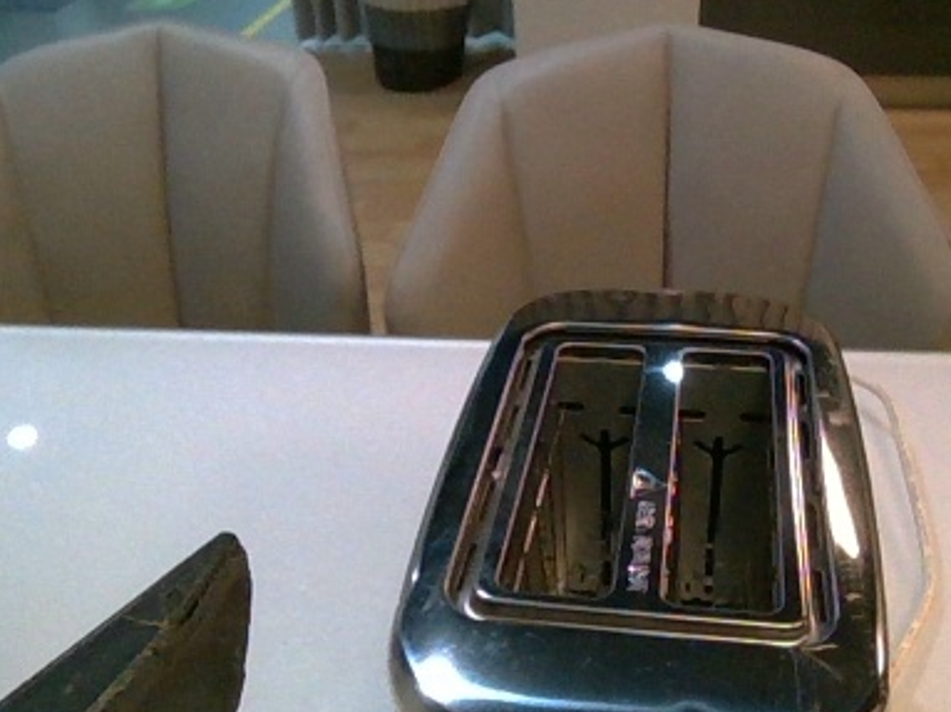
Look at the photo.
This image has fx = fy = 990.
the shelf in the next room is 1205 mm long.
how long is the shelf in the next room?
1205 mm
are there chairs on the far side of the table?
yes, there are chairs on the far side of the table.
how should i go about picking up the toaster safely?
make sure it's unplugged and cool, then grip it firmly by both sides since the shiny casing could be slippery.
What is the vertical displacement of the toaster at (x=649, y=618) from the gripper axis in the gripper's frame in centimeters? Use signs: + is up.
-15.1
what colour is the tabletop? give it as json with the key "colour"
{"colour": "white"}
